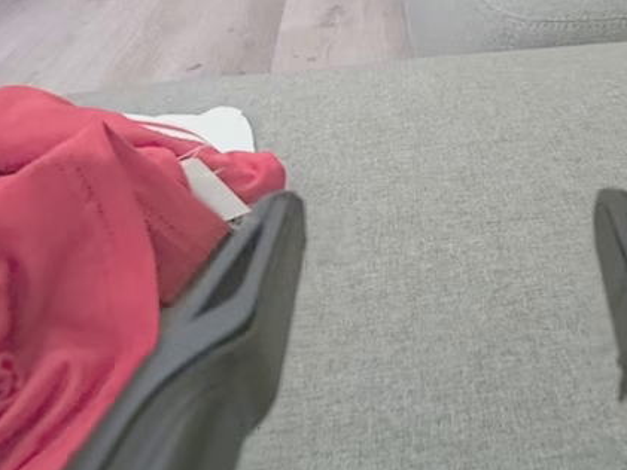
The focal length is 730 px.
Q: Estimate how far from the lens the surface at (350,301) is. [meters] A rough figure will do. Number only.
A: 0.26
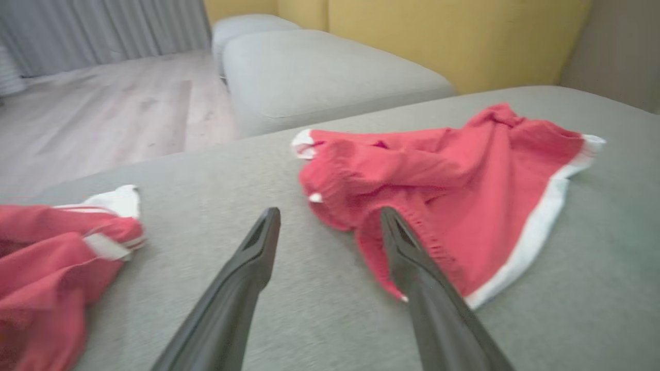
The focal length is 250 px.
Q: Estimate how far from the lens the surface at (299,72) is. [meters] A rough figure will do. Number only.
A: 0.67
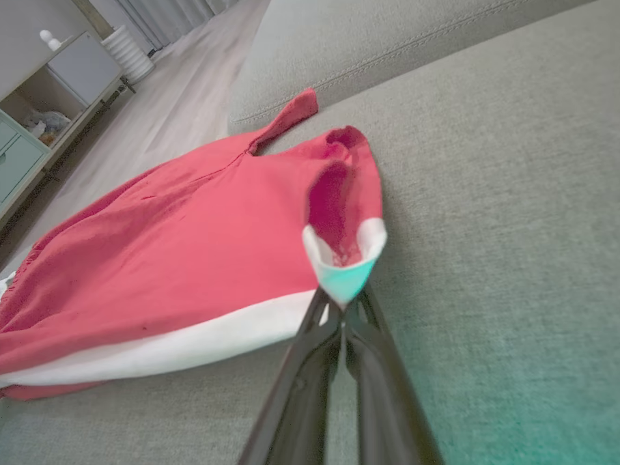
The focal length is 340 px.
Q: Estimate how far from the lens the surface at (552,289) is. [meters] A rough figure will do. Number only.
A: 0.10
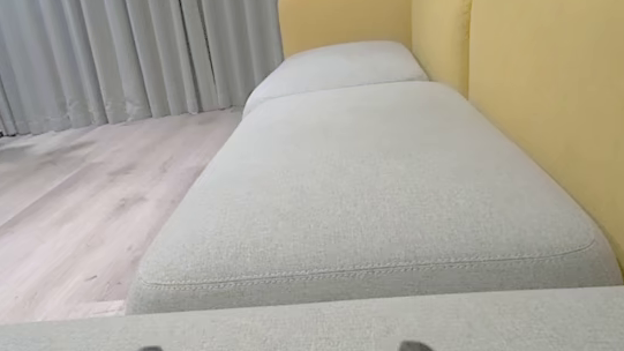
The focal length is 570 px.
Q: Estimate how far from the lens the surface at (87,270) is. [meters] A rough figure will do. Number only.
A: 1.56
